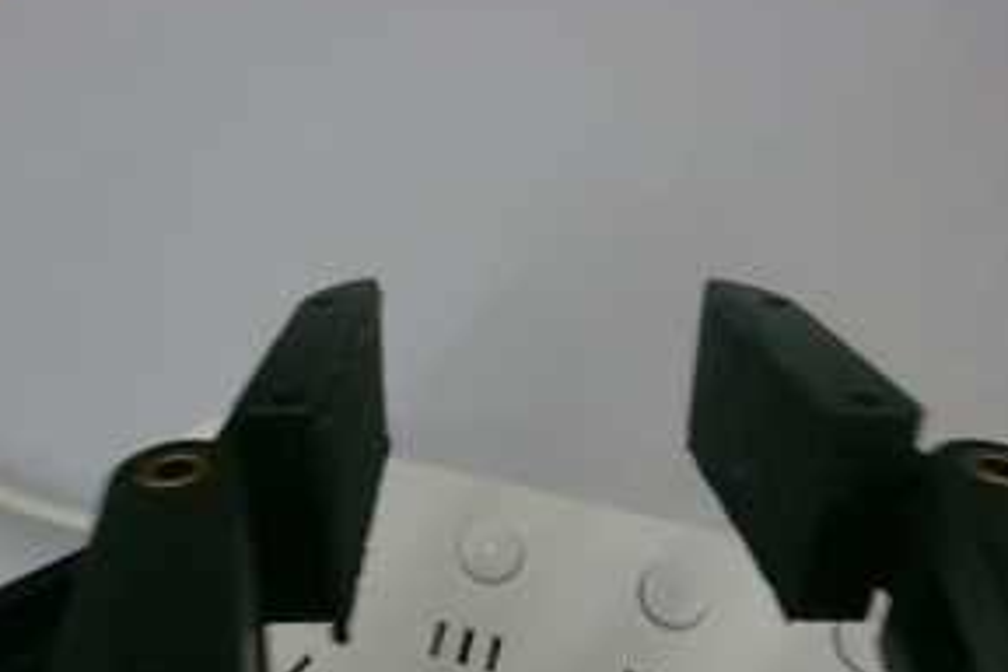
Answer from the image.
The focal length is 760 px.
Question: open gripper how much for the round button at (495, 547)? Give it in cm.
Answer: 1.5 cm.

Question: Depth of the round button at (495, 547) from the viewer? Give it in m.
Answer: 0.177 m.

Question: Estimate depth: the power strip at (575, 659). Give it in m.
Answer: 0.166 m.

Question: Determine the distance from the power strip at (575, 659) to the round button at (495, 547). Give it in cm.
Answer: 3.0 cm.

